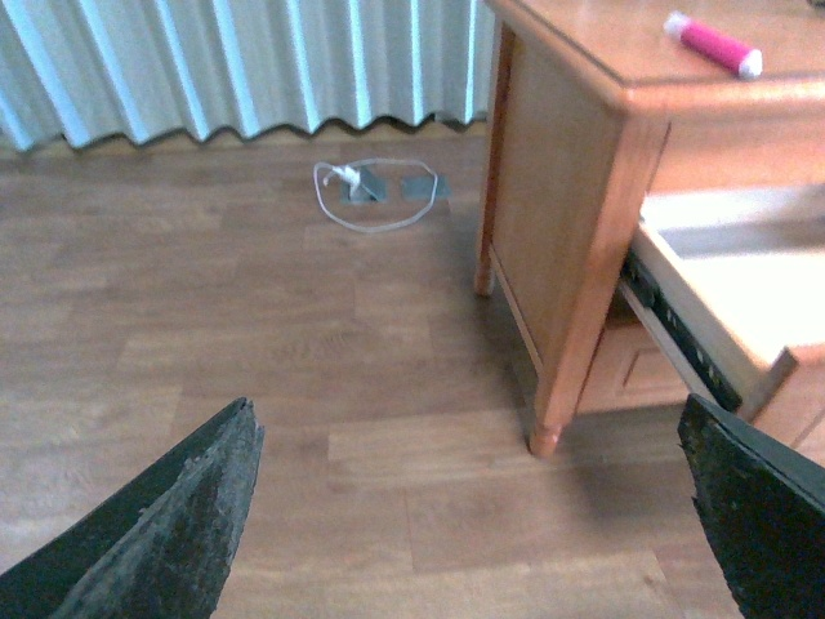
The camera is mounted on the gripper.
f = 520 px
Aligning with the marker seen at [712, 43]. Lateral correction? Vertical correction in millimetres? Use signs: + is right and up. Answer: [222, 53]
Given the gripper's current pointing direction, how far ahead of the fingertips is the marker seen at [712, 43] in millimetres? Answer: 367
